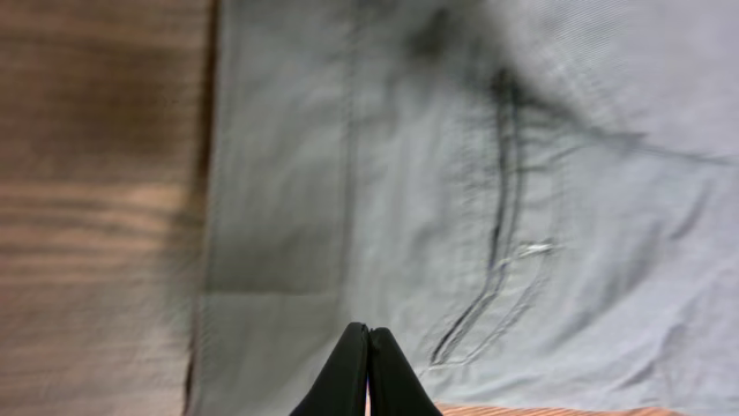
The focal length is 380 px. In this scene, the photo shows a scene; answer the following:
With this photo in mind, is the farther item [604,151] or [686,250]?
[686,250]

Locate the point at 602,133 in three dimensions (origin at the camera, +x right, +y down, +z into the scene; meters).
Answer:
(0.115, -0.038, 0.185)

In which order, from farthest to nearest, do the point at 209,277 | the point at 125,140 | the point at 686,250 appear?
the point at 686,250 → the point at 209,277 → the point at 125,140

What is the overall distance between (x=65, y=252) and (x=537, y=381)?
0.236 meters

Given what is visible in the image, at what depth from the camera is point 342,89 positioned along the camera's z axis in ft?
0.432

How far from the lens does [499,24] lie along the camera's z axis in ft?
0.476

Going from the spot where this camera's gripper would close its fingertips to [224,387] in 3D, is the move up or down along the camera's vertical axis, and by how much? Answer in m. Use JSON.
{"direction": "down", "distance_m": 0.037}

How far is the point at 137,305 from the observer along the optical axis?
12.8 cm

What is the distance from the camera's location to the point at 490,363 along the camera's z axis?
7.78 inches

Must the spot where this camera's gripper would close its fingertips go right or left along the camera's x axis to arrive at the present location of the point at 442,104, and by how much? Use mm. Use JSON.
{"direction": "right", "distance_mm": 29}

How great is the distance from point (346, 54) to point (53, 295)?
0.403 ft

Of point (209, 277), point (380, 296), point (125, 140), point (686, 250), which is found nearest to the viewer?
point (125, 140)

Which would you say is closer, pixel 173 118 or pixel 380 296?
pixel 173 118

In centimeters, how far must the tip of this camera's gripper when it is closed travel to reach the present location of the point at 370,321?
7.0

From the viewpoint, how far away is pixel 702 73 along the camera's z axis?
19.4 centimetres

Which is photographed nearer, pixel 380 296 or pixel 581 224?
pixel 380 296

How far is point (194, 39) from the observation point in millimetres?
111

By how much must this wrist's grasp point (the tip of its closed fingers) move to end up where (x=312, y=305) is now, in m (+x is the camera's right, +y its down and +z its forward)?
(-0.023, 0.005, 0.056)

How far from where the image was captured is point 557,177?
0.596ft

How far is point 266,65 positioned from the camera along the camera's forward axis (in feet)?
0.394

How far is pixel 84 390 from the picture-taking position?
0.130 metres

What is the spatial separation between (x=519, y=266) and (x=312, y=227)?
107mm

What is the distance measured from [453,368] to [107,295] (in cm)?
15.4

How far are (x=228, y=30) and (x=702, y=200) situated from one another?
0.277 meters

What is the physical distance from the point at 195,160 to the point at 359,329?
0.077 metres

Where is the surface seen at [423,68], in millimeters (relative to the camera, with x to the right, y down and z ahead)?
(20, -53, 141)

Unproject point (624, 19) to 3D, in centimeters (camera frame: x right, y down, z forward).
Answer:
(11.4, -8.5, 16.7)
